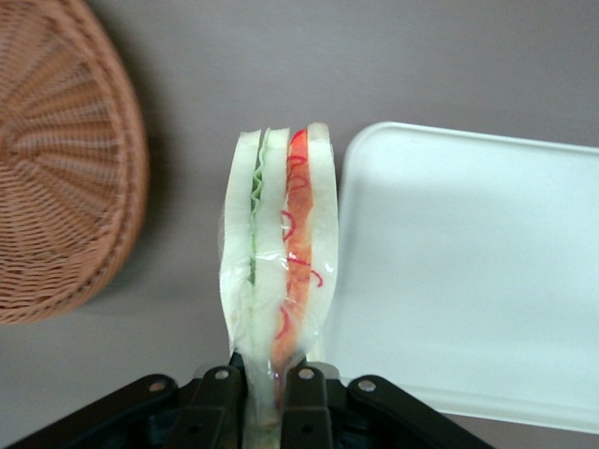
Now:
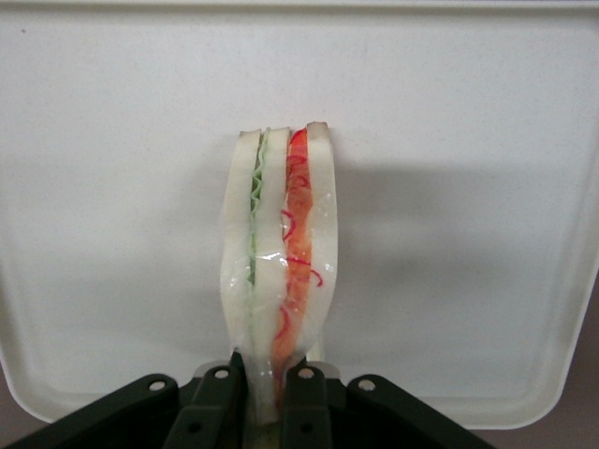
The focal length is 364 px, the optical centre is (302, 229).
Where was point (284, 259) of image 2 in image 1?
moved
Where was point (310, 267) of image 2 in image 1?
moved
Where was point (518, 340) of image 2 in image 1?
out of view
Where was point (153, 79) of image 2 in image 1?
[483, 178]
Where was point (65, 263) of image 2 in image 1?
[377, 285]
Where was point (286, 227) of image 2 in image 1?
moved
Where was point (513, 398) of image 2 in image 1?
out of view
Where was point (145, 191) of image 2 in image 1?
[451, 245]
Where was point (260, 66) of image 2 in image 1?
[556, 179]
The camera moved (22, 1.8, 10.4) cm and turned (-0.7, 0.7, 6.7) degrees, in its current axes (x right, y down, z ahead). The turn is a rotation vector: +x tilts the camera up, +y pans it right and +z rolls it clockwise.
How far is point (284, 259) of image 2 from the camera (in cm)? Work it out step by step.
In image 1: it moved, so can't triangulate
Estimated depth ≈ 14.6 cm
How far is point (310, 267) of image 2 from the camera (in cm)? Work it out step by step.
In image 1: it moved, so can't triangulate
Estimated depth ≈ 14.4 cm
